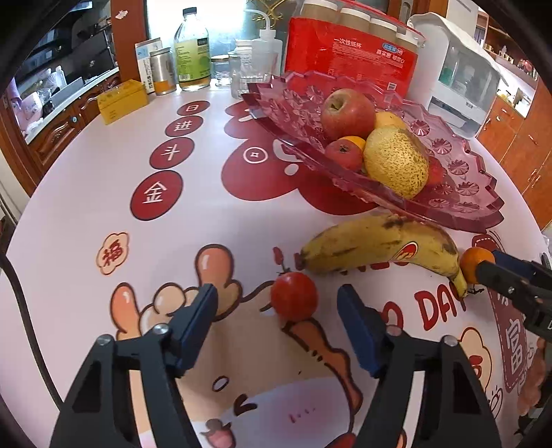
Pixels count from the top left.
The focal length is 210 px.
1. Would panning the wrist camera slightly left bring the yellow fruit at (395, 162) nearer the image centre? Answer in JSON.
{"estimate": "no"}
2. Would a camera move just long enough to touch the red apple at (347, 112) be too short to touch the cherry tomato at (294, 294)? Answer in JSON.
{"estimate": "no"}
3. Suppose the cherry tomato at (294, 294) got nudged directly toward the yellow fruit at (395, 162). Would it move to the left or right in the image? Answer in JSON.
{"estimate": "right"}
4. Suppose the yellow box at (121, 100) gets nudged to the right in the picture; would it end up more centred? Answer in JSON.
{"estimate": "yes"}
5. Which wording, farther from or closer to, turns 'the banana is ___ the lens than the red apple' into a correct statement? Answer in JSON.
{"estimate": "closer to"}
6. Someone sees this photo reflected in a mirror. Which half, right or left, should they look at to find the banana? Answer in JSON.
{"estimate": "left"}
